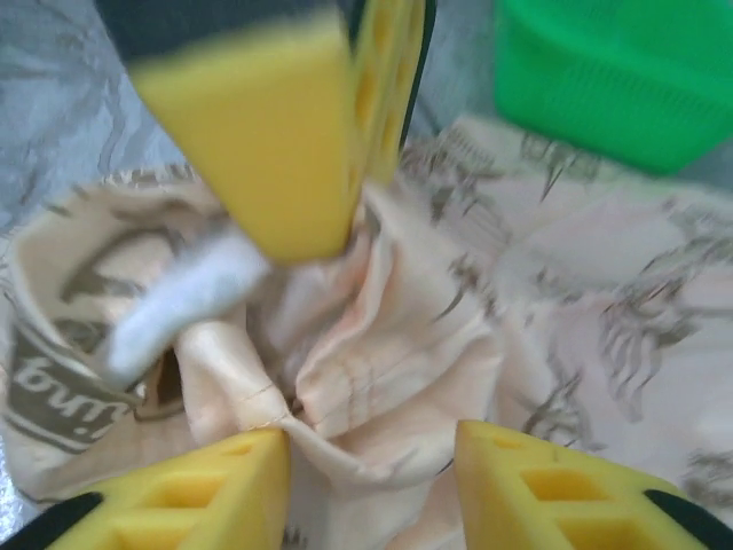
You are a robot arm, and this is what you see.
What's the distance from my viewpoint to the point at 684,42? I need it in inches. ~19.9 inches
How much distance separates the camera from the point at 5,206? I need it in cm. ~24.2 centimetres
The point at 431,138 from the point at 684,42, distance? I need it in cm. ~36.8 centimetres
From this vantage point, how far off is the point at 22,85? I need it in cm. ~29.7 centimetres
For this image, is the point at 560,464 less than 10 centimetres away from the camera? Yes
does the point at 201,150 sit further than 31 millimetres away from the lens Yes
